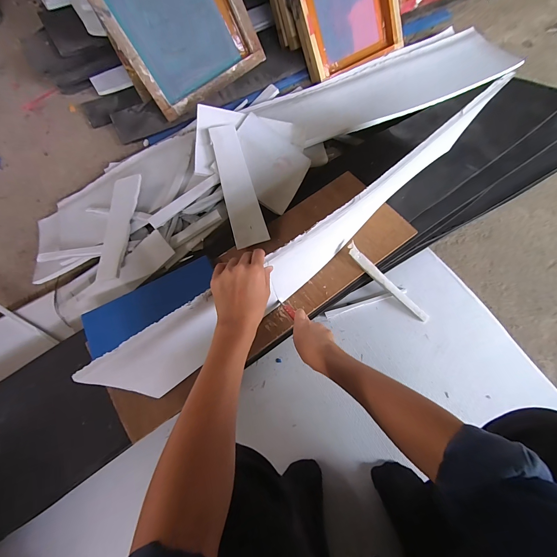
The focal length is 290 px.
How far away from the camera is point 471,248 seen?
2.351 feet

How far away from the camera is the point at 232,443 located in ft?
0.888

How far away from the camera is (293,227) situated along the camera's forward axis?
0.656 m

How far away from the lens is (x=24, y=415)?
21.23 inches

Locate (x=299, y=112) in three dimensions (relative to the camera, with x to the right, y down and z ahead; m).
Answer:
(0.061, -0.485, 0.839)

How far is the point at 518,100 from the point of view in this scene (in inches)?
30.12

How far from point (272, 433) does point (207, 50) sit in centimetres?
106.9

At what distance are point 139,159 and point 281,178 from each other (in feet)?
1.459

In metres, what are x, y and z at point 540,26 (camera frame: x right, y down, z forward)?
(0.908, -0.874, 0.994)

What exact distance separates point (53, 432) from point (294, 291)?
520 millimetres

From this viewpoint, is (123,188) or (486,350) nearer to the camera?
(486,350)

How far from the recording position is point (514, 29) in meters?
0.996

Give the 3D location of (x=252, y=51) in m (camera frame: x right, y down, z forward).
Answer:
(-0.081, -0.698, 0.884)

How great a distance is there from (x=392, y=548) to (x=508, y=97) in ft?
3.519

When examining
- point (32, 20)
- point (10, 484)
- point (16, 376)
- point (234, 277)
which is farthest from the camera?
point (32, 20)

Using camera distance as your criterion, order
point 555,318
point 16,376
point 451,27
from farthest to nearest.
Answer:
point 451,27 > point 555,318 > point 16,376

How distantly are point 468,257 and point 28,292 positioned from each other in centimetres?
111.8

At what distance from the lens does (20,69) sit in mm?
1038

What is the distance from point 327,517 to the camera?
0.526 metres

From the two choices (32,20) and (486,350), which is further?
(32,20)

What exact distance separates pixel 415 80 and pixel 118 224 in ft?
3.129

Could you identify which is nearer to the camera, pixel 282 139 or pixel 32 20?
pixel 282 139

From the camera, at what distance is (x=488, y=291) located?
68.1 centimetres
